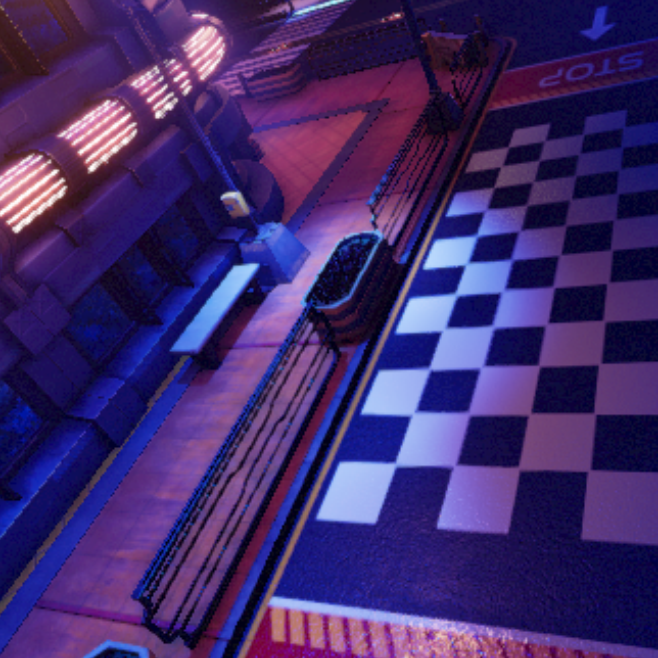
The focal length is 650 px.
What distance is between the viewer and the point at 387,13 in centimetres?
2977

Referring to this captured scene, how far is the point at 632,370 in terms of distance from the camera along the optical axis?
875cm

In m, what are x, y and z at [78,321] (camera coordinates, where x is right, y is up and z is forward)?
(-4.33, 0.22, 12.65)

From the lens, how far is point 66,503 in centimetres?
1159

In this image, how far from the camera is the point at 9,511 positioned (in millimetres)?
11004

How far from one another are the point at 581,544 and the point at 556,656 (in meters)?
1.24

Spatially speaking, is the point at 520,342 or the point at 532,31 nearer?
the point at 520,342

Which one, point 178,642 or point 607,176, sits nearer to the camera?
point 178,642

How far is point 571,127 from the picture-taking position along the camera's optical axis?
14571 mm

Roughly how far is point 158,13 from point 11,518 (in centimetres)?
958

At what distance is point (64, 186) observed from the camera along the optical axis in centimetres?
1070

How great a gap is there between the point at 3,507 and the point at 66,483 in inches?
34.9

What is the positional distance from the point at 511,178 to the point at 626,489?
27.3 ft

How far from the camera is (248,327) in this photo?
1347 centimetres

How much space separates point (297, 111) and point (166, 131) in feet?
33.4

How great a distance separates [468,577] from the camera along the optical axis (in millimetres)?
7743

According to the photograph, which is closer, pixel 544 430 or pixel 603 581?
pixel 603 581

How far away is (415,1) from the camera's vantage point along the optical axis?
29.6 metres

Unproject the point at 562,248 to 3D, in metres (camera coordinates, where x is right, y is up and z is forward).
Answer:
(4.34, 1.50, 11.39)

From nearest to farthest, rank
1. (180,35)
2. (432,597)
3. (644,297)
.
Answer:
(432,597), (644,297), (180,35)

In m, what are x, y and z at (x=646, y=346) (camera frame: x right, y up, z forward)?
(4.65, -0.24, 8.94)

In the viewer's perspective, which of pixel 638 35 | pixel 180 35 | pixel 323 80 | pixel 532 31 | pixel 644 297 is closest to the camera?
pixel 644 297

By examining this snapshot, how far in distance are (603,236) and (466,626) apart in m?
7.12
